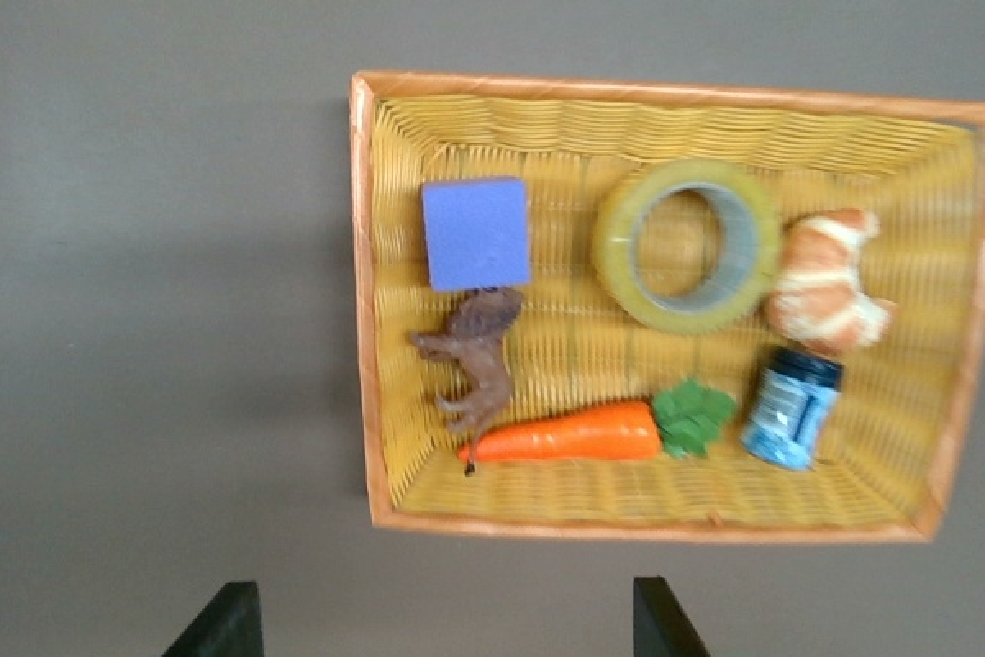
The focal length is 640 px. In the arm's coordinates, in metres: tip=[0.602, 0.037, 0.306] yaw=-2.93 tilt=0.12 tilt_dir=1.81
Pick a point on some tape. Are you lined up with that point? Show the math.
Tape: at (613, 254)
Spot straight below the gripper: (468, 354)
Gap right in the image ≈ 0.092 m
Gap up in the image ≈ 0.065 m
Image right, in the arm's axes = (cos(yaw), sin(yaw)) = (cos(-2.93), sin(-2.93)) = (-0.978, -0.210)
Image up, in the arm's axes = (-sin(yaw), cos(yaw)) = (0.210, -0.978)
Move = gap right × image right + gap up × image up = 0.092 × (-0.978, -0.210) + 0.065 × (0.210, -0.978) = (-0.076, -0.083) m
Target = tip + move = (0.602, 0.037) + (-0.076, -0.083) = (0.526, -0.046) m
Distance to move = √((-0.076)² + (-0.083)²) = 0.113 m
Lined up (within 0.02 m)? 0.113 ≥ 0.02, so no
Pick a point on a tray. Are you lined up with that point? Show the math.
Tray: at (617, 530)
Spot straight below the gripper: (468, 354)
Gap right in the image ≈ 0.095 m
Gap up in the image ≈ -0.111 m
Image right, in the arm's axes = (cos(yaw), sin(yaw)) = (cos(-2.93), sin(-2.93)) = (-0.978, -0.210)
Image up, in the arm's axes = (-sin(yaw), cos(yaw)) = (0.210, -0.978)
Move = gap right × image right + gap up × image up = 0.095 × (-0.978, -0.210) + (-0.111) × (0.210, -0.978) = (-0.116, 0.089) m
Target = tip + move = (0.602, 0.037) + (-0.116, 0.089) = (0.486, 0.126) m
Distance to move = √((-0.116)² + 0.089²) = 0.146 m
Lined up (within 0.02 m)? 0.146 ≥ 0.02, so no
